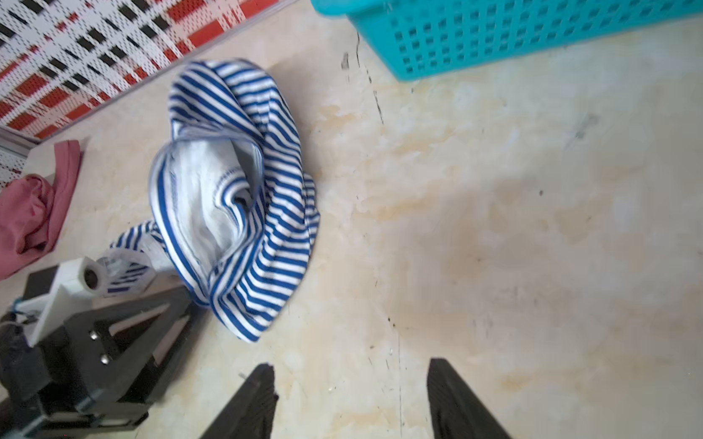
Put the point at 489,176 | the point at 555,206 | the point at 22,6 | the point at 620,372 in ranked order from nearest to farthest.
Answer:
1. the point at 620,372
2. the point at 555,206
3. the point at 489,176
4. the point at 22,6

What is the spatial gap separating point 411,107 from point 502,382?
22.1 centimetres

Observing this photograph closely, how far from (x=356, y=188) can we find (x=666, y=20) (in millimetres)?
258

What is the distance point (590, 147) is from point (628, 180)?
31mm

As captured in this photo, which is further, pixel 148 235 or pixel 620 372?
pixel 148 235

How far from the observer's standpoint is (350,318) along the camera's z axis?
8.83 inches

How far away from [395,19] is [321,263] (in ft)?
0.61

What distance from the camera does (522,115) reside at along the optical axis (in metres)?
0.23

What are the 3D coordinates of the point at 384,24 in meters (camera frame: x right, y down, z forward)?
(0.024, -0.132, 0.209)

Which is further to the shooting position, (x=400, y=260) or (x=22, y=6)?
(x=22, y=6)

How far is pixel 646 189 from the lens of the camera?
0.18m

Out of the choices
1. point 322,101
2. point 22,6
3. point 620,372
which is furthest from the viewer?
point 22,6

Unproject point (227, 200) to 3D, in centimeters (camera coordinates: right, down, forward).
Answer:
(-9.1, -1.3, 20.6)

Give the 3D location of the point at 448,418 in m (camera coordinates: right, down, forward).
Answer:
(0.028, 0.054, 0.082)

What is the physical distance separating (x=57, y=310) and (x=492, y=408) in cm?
33.7

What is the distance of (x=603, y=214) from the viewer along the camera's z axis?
0.617ft

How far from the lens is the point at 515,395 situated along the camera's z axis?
0.17m

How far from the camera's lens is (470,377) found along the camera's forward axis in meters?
0.18

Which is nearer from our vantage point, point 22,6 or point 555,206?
point 555,206

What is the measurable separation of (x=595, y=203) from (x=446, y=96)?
142 mm

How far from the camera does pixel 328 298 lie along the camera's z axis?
237 millimetres

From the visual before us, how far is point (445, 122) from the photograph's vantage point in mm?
255

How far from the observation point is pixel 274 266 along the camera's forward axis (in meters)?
0.25
